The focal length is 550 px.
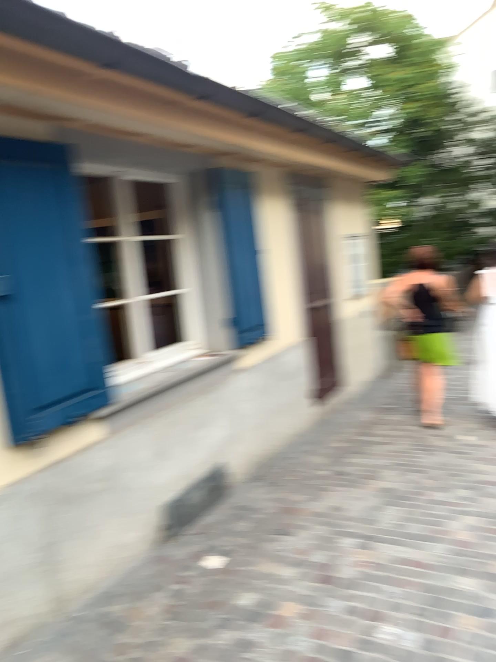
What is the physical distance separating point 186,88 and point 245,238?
60.9 inches

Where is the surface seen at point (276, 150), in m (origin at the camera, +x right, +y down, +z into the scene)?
(0.21, -1.36, 4.19)

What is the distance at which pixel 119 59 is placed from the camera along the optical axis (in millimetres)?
2295

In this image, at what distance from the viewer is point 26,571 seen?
7.56ft

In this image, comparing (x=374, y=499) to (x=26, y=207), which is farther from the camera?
(x=374, y=499)

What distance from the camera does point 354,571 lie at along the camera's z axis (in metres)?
2.71

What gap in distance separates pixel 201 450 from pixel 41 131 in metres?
2.10

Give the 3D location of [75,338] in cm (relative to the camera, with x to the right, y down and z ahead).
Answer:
(-81, 5, 257)

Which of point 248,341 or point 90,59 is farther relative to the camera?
point 248,341

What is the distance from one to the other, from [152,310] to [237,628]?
6.53 feet

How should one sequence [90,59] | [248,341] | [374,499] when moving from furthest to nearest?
[248,341]
[374,499]
[90,59]

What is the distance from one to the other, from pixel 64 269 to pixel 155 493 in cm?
137

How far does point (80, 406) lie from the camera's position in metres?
2.59

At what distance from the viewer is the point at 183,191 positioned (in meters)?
3.78

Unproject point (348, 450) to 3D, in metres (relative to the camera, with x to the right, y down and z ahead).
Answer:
(0.82, 1.00, 4.55)

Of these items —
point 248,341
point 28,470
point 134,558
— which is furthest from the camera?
point 248,341

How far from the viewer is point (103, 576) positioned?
8.89 ft

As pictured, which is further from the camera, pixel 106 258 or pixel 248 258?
pixel 248 258

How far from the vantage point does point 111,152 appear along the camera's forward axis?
116 inches

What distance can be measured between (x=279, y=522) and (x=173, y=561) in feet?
2.31

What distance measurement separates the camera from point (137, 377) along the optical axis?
318cm

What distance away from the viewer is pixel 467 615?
7.59 ft

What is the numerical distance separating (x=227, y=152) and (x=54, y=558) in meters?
2.79
